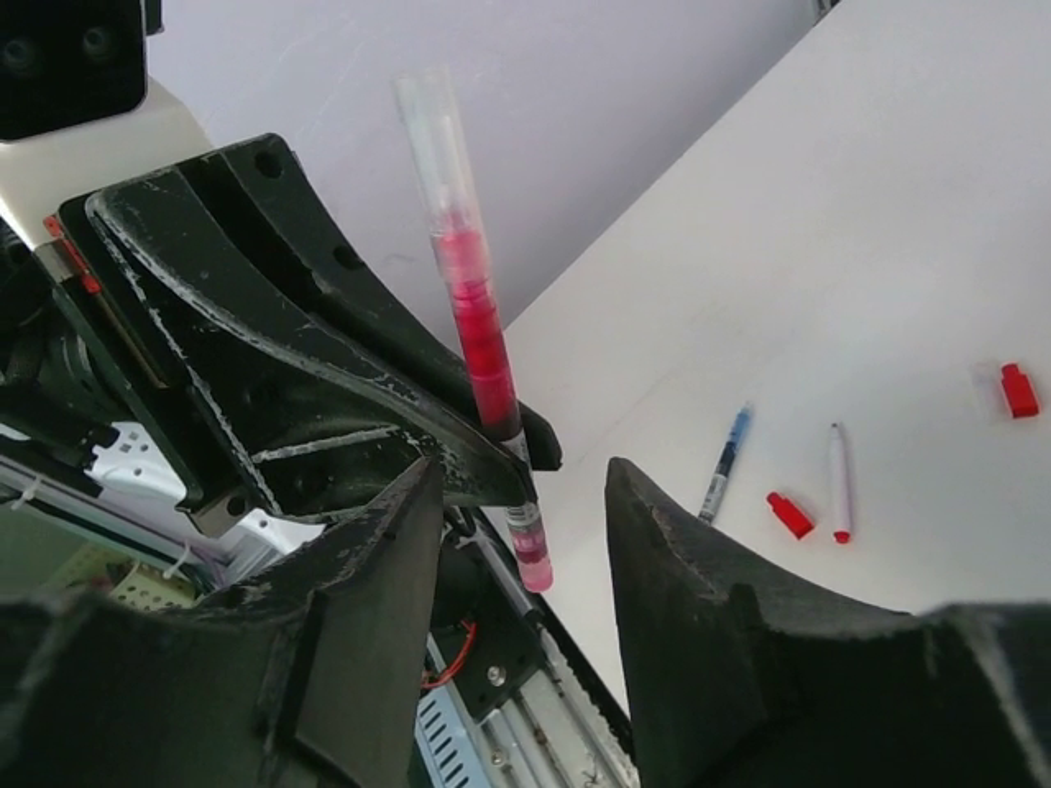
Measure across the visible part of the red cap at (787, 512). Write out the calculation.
True size ≈ 3.4 cm
Opposite edges: (769, 494), (808, 532)
Apparent size = √((808 - 769)² + (532 - 494)²) = 54 px
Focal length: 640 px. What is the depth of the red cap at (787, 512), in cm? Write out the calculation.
Depth = focal length · true size / apparent size = 640 · 3.4 / 54 = 40.3 cm
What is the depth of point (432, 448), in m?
0.159
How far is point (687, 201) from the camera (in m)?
0.677
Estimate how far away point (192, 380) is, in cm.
16.5
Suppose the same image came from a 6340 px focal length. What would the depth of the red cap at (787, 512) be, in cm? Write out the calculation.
Depth = focal length · true size / apparent size = 6340 · 3.4 / 54 = 399.2 cm
